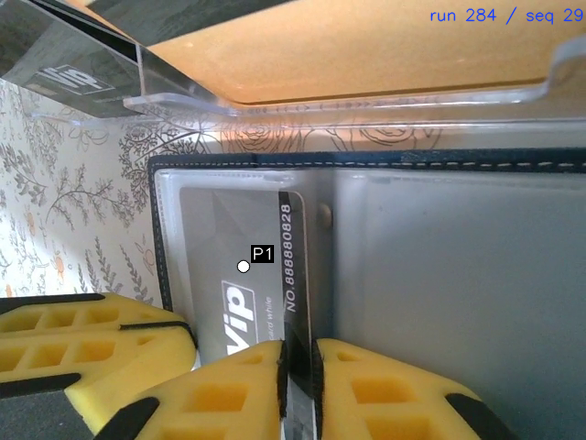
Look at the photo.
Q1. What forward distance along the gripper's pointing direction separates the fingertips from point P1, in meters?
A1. approx. 0.016m

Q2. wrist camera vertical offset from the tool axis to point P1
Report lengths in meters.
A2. up: 0.018m

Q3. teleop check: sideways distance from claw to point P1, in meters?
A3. left: 0.016m

